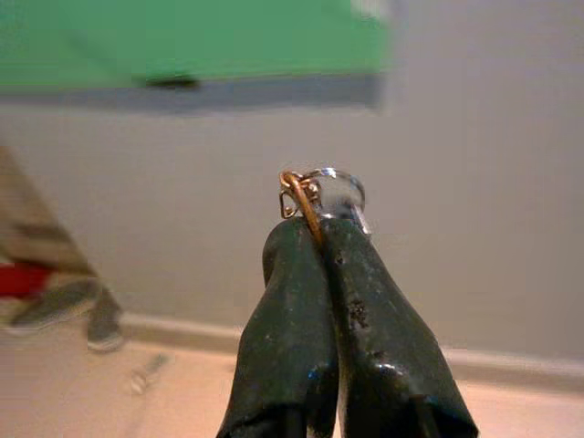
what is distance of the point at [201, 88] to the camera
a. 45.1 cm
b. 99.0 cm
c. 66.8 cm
a.
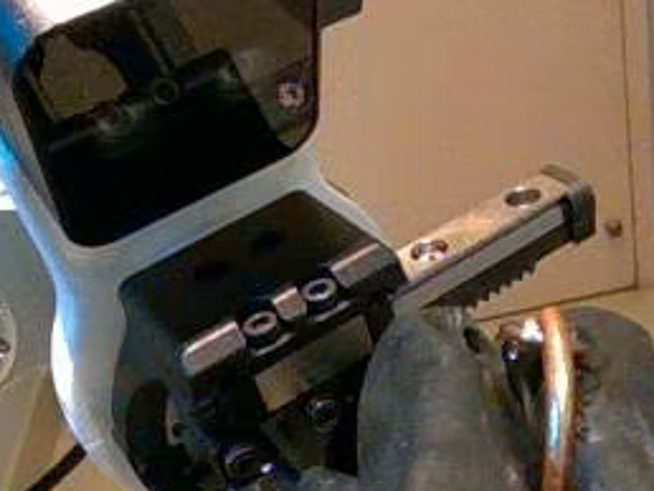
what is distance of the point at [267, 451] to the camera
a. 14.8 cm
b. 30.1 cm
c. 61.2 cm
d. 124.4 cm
a.
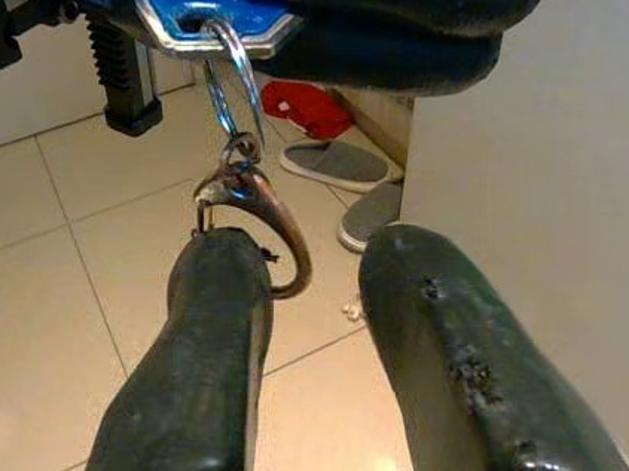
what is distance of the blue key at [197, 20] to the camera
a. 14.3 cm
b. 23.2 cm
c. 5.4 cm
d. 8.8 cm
d.
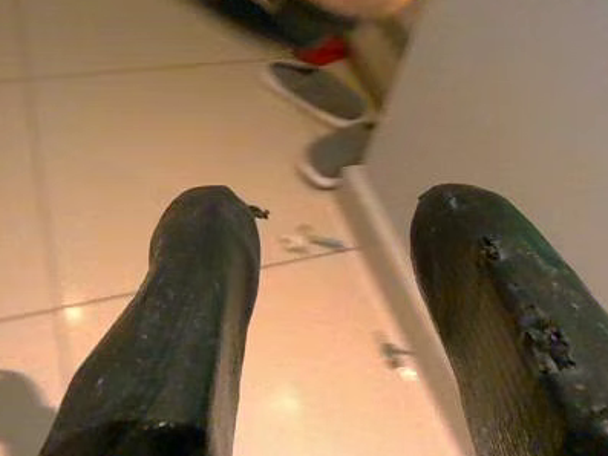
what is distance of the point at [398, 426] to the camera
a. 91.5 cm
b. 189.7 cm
a.
